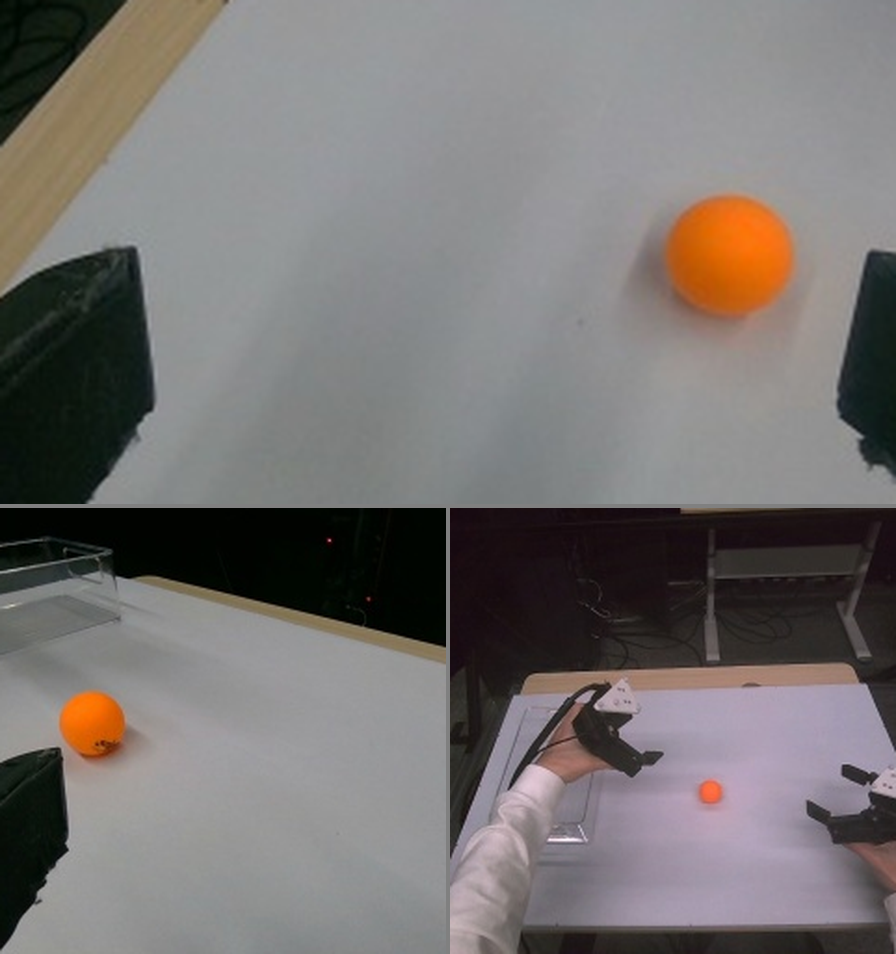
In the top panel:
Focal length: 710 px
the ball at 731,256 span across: 4.1 cm
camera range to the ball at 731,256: 22.5 cm
